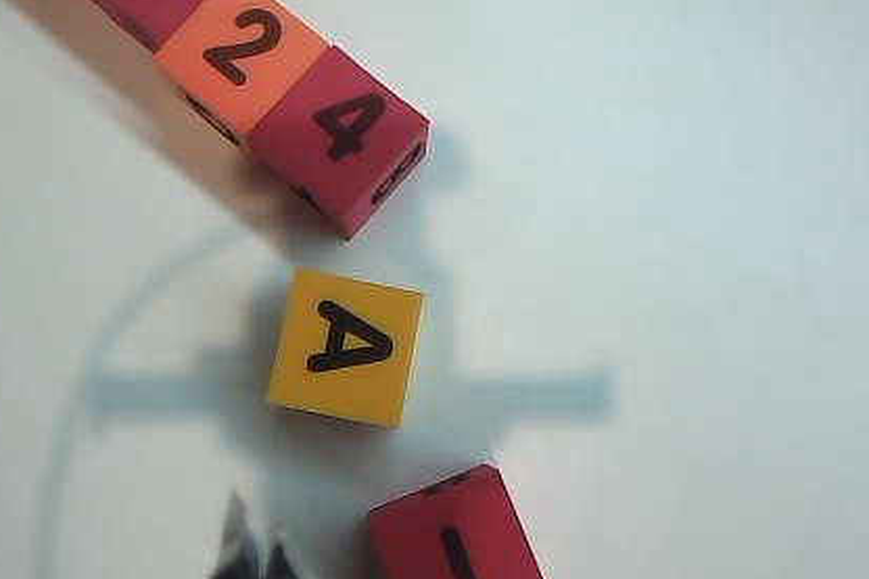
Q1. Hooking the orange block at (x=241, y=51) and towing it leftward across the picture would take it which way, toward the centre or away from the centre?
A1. Away from the centre

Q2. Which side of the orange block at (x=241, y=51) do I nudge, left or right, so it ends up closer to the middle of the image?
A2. Left

